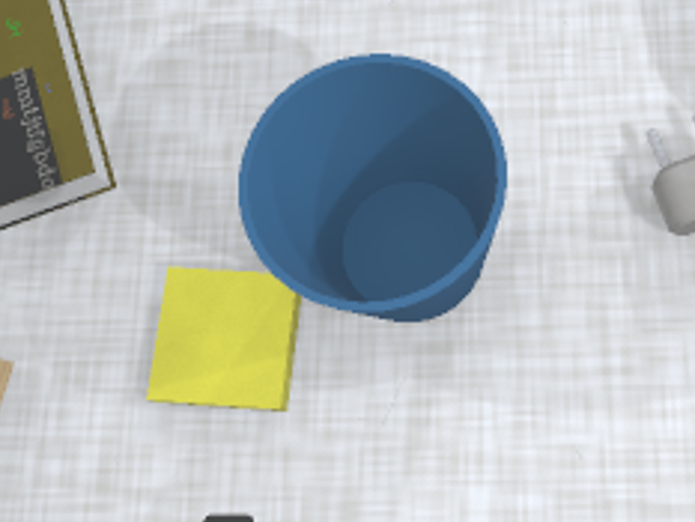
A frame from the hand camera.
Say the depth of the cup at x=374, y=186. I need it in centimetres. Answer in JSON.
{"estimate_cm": 38.8}
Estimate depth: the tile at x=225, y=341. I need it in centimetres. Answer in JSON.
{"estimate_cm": 38.3}
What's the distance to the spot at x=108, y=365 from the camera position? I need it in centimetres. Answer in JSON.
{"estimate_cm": 40.1}
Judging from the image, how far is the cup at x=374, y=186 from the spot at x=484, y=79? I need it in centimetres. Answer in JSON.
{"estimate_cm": 6.5}
